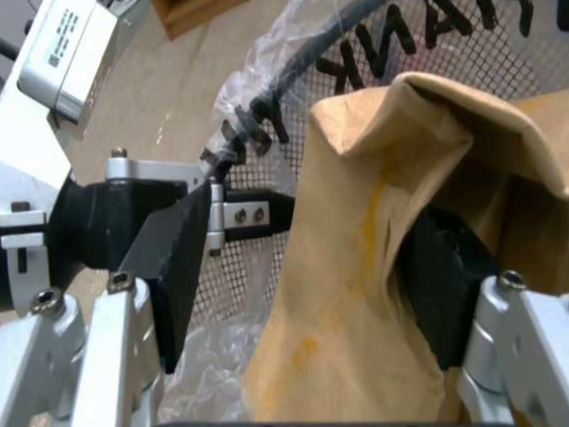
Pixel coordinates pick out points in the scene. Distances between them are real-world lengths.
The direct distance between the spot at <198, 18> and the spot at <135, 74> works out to 0.33 meters.
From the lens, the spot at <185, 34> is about 1.44 meters away.
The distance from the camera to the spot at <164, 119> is 1.12 meters.
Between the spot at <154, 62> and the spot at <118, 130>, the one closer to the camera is the spot at <118, 130>.
